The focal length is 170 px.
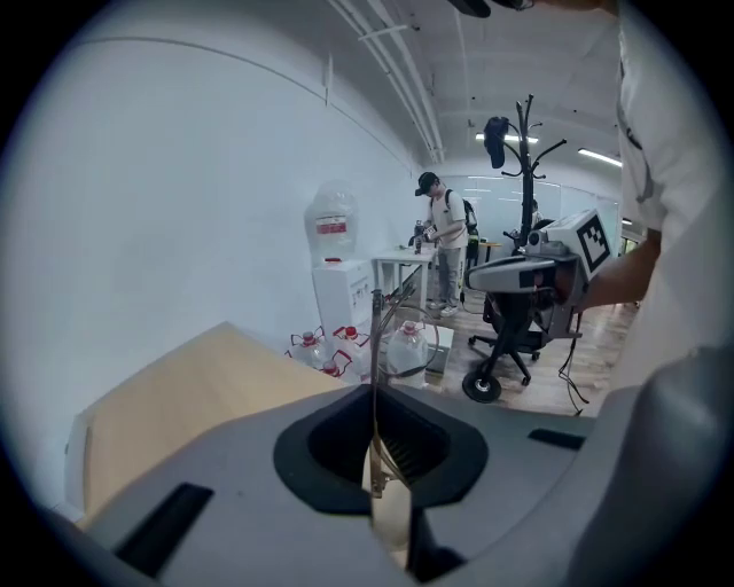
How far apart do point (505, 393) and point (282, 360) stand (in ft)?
4.699

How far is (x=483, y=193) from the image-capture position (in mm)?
3332

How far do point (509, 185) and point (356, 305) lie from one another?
4.562 metres

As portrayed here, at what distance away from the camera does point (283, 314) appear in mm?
960

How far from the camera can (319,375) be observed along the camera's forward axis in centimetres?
38.5

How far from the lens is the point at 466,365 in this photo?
1.305 meters

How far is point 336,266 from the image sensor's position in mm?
1065

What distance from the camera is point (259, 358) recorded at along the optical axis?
0.441 metres

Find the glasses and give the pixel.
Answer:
[396, 327]

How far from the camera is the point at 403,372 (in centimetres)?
102.0

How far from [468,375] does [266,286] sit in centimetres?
151.0

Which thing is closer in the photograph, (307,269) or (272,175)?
(272,175)

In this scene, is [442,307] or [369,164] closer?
[369,164]

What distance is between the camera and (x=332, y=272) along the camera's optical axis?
41.58 inches

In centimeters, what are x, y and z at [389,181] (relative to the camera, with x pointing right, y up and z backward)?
(23.8, 152.9, -208.5)

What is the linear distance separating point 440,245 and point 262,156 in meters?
1.860

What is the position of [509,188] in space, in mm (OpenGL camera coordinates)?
(3185, 2453, -2974)

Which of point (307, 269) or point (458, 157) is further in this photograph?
point (458, 157)
